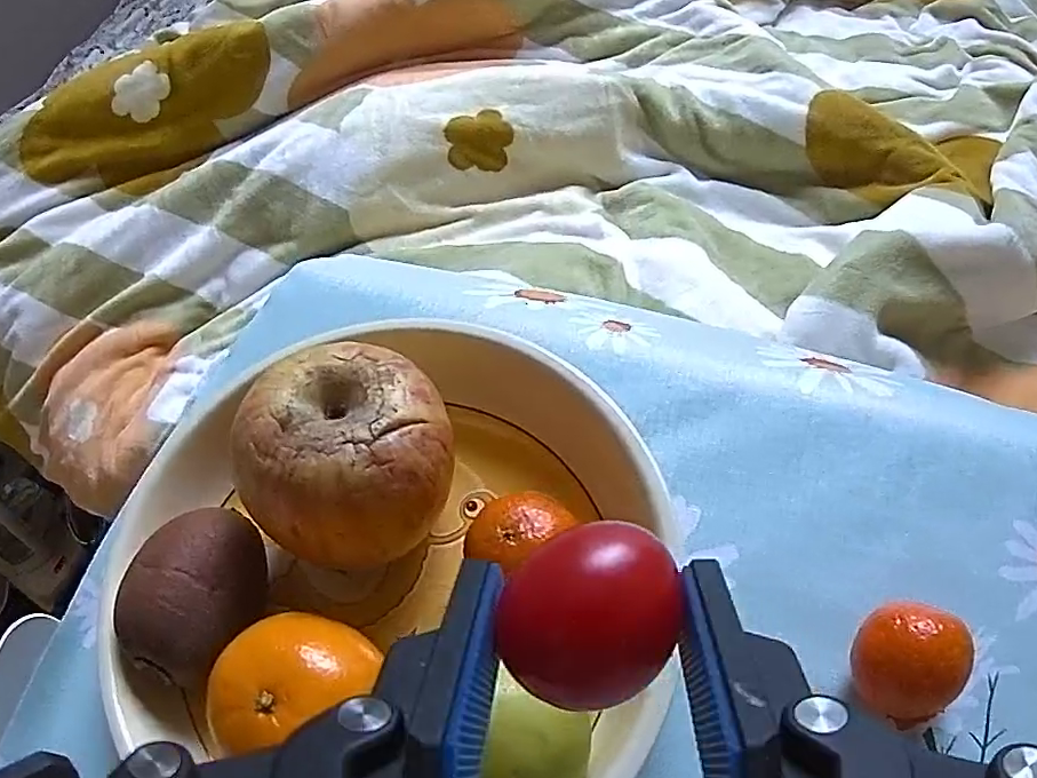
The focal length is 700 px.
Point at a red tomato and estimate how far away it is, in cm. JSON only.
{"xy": [591, 613], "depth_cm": 10.5}
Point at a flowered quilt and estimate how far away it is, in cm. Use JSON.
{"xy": [731, 112], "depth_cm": 58.7}
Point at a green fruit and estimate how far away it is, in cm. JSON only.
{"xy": [534, 763], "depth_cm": 15.2}
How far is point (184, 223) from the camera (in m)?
0.615
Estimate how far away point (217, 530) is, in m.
0.212
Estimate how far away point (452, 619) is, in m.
0.101
